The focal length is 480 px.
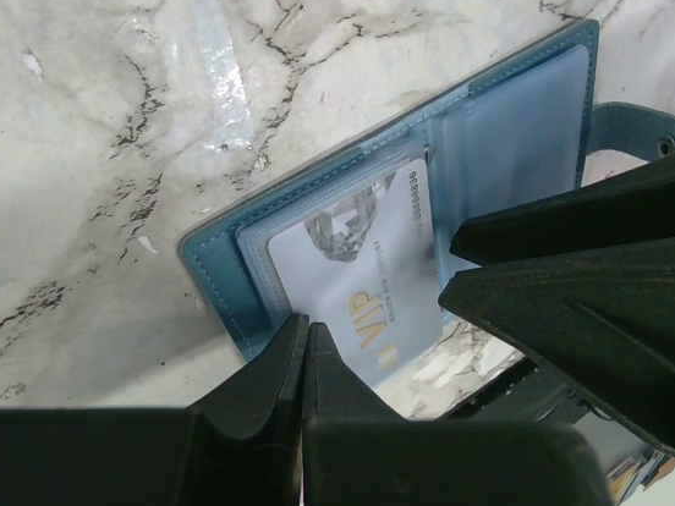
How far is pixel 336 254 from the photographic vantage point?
0.144 meters

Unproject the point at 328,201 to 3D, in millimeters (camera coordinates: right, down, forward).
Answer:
(-3, -14, 134)

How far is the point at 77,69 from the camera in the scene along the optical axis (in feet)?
0.311

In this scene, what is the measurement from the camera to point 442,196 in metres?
0.163

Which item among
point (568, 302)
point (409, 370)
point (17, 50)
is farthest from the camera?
point (409, 370)

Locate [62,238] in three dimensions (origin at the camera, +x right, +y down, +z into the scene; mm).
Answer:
(-63, -3, 108)

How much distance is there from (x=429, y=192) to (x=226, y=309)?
0.075 m

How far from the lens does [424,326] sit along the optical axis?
0.614ft

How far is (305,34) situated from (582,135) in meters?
0.126

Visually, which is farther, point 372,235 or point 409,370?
point 409,370

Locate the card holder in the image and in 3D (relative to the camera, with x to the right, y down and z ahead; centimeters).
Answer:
(517, 122), at (6.1, -4.4, 16.6)

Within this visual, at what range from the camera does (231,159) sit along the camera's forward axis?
4.82 inches

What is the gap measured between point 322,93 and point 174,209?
0.161 ft

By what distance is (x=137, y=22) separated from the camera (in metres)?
0.097

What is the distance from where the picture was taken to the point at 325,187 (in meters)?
0.136

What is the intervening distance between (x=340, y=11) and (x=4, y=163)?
84 mm

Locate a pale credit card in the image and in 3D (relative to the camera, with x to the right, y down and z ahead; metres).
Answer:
(354, 285), at (0.005, 0.010, 0.154)

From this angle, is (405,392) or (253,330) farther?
(405,392)

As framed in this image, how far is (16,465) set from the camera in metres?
0.030
